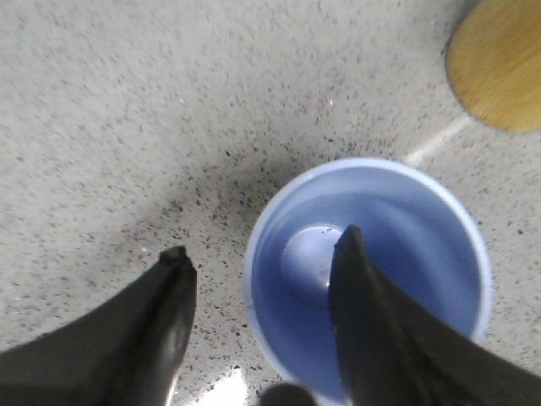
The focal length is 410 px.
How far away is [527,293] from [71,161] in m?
0.27

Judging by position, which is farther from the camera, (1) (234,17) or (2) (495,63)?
(1) (234,17)

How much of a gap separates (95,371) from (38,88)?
9.16 inches

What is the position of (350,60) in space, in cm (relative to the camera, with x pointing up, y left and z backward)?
(7.5, -4.8, -25.4)

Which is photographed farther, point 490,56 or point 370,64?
point 370,64

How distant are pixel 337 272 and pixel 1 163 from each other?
0.22 metres

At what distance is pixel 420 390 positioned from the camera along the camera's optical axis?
0.230 ft

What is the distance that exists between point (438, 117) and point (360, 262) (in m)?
0.17

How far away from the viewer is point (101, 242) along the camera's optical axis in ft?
0.77

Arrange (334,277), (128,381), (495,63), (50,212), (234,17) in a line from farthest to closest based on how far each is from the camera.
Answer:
(234,17), (50,212), (495,63), (334,277), (128,381)

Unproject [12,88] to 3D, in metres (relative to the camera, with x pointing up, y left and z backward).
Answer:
(0.057, 0.154, -0.248)

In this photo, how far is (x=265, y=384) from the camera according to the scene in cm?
22.4

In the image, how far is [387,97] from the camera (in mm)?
250

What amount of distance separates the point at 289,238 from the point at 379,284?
14.0 centimetres

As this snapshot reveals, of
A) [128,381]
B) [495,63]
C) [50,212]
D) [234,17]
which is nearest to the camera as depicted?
[128,381]

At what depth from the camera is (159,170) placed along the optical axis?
0.24 m

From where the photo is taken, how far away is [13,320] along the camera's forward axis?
0.748 feet

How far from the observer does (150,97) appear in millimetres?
249

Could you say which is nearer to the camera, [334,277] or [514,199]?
[334,277]

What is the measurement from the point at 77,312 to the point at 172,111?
0.409 ft

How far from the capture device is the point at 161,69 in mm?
252

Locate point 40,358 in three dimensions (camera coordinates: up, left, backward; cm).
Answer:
(-2.7, 3.6, -6.6)

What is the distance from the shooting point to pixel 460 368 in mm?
67
